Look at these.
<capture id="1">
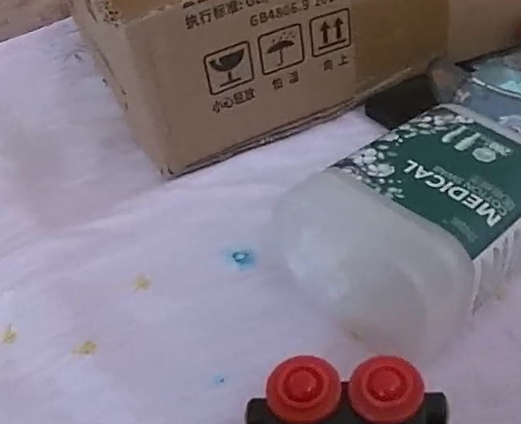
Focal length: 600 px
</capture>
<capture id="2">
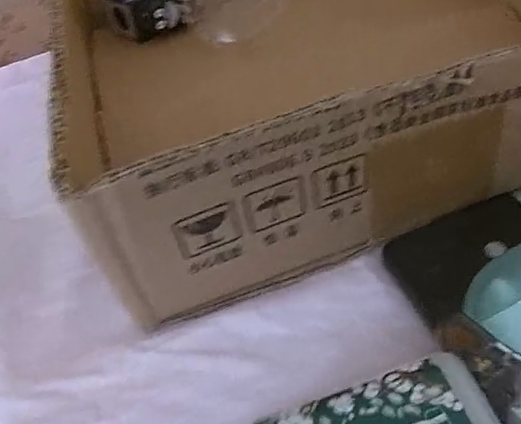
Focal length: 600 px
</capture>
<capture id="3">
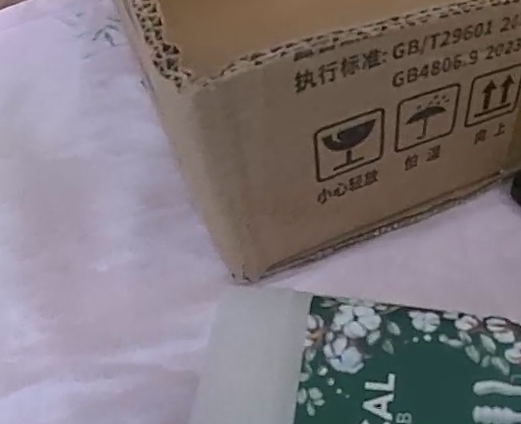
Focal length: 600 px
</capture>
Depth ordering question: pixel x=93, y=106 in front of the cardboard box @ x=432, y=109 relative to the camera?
No

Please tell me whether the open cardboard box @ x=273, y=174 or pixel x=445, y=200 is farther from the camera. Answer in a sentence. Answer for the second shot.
Pixel x=445, y=200 sits farther back.

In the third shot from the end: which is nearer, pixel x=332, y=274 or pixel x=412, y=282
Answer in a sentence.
Pixel x=412, y=282 is in front.

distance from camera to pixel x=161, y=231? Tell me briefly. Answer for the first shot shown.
23.5 centimeters from the camera.

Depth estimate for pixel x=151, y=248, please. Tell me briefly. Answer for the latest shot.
Looks like 19.1 centimeters.

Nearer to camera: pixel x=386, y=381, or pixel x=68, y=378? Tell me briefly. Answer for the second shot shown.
Should be pixel x=386, y=381.

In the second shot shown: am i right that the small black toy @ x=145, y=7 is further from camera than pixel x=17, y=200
Yes

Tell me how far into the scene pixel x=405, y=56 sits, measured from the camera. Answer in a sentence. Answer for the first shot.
The depth is 27.8 centimeters.

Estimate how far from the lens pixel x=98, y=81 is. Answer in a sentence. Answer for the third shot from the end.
The camera is 34.0 centimeters from pixel x=98, y=81.

